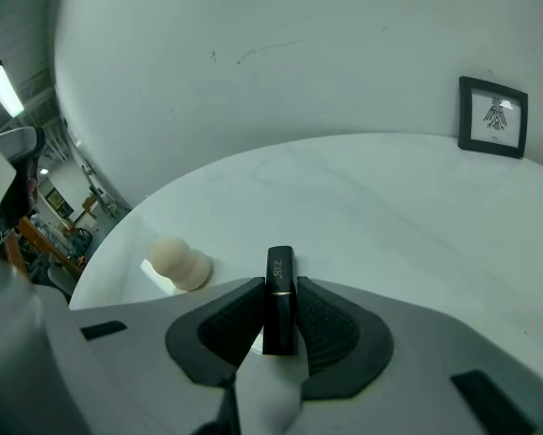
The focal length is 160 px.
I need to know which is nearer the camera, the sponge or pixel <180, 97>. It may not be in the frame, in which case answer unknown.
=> The sponge
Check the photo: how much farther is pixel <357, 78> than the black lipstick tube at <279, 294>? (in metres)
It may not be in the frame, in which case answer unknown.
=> About 0.076 m
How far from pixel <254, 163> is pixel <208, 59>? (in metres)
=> About 0.267 m
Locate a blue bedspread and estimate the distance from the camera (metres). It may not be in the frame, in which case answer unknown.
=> unknown
